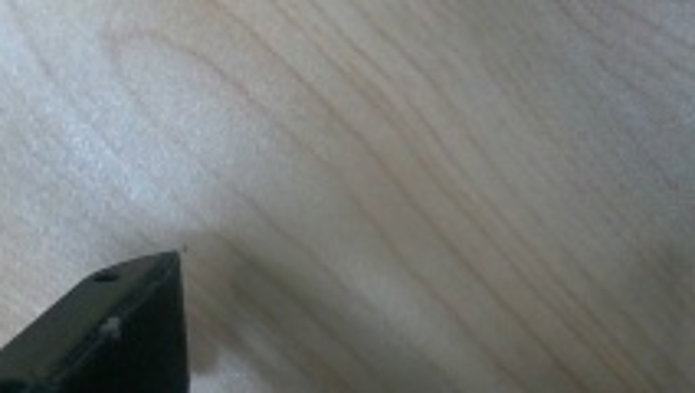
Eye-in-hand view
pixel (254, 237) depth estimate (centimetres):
10.9
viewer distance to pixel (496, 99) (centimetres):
10.6
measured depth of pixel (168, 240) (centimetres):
11.0
